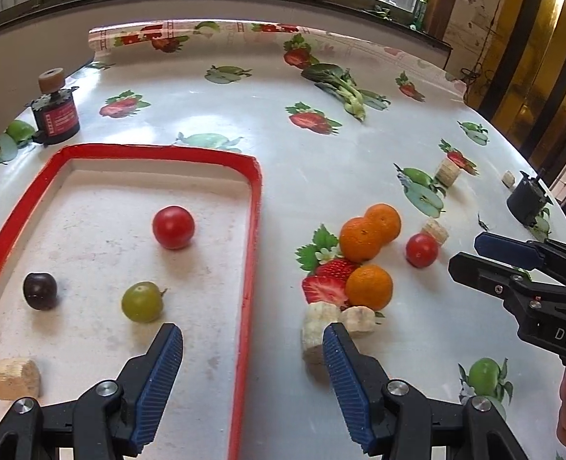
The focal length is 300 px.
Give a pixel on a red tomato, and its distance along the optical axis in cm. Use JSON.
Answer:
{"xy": [172, 226], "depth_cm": 20.1}

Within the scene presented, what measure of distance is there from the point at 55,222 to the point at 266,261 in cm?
19.0

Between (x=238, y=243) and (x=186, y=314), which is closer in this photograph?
(x=186, y=314)

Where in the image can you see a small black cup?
[529,197]

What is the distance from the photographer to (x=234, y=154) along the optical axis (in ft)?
0.85

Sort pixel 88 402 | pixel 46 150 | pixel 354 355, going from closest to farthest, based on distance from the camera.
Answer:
pixel 88 402 < pixel 354 355 < pixel 46 150

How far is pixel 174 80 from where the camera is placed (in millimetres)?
426

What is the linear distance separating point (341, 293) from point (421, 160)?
0.896 ft

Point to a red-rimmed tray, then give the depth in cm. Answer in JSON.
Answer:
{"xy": [252, 243], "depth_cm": 20.6}

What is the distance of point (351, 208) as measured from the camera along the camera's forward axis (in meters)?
0.29

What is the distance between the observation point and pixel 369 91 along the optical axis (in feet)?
1.77

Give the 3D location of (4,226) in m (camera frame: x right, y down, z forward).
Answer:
(-0.220, -0.008, 0.163)

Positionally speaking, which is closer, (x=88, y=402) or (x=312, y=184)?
(x=88, y=402)

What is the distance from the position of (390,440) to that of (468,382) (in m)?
0.20

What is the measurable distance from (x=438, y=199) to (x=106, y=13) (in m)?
1.44

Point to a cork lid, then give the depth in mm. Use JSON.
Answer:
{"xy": [51, 80], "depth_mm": 235}

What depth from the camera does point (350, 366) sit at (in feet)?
0.29

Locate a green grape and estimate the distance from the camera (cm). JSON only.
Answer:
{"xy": [141, 301], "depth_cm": 16.4}

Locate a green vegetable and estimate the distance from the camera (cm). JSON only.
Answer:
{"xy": [340, 82], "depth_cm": 46.9}

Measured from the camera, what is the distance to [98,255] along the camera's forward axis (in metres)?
0.20

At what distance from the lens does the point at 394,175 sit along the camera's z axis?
1.147 ft

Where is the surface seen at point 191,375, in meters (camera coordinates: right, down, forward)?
(-0.054, 0.088, 0.161)

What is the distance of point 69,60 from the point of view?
1.01 meters
